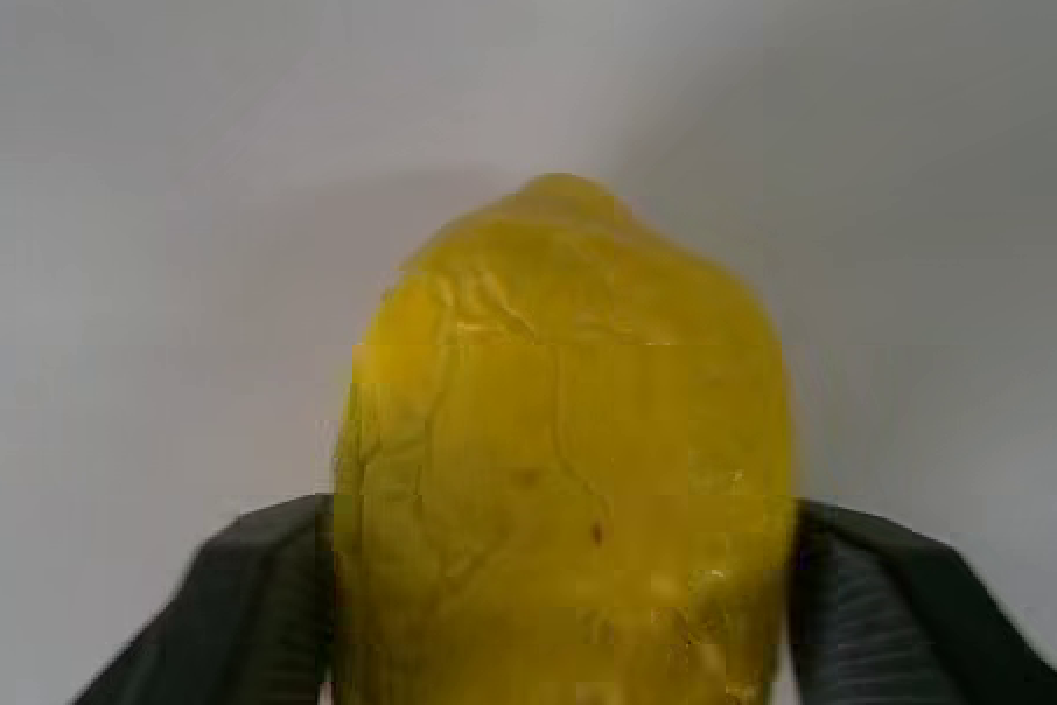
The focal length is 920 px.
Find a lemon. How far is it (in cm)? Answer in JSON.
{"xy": [565, 510], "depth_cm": 7.5}
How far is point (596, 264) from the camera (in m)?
0.079
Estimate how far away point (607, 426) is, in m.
0.075
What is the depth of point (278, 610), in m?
0.076
